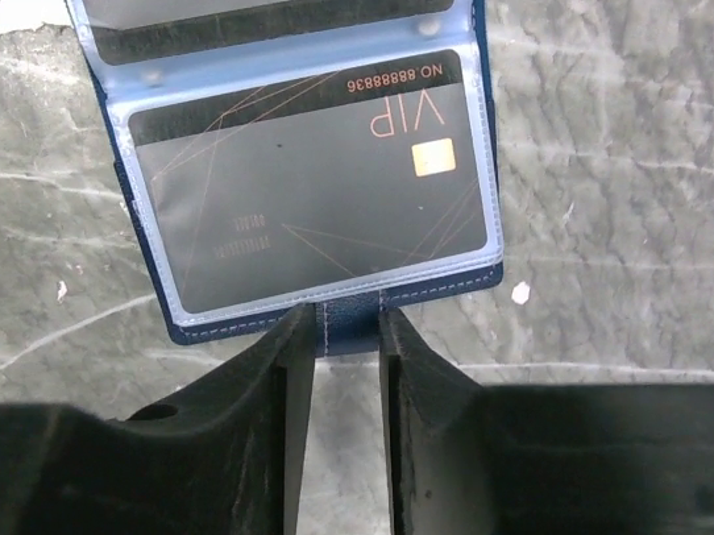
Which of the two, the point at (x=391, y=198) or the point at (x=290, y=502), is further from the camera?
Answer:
the point at (x=391, y=198)
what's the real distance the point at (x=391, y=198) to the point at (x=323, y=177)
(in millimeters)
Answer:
approximately 19 mm
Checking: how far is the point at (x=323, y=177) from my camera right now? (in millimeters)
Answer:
approximately 134 mm
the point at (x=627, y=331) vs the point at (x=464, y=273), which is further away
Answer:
the point at (x=627, y=331)
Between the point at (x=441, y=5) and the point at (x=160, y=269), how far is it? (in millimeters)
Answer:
approximately 99 mm
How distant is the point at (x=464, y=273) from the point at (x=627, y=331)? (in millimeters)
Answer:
approximately 78 mm
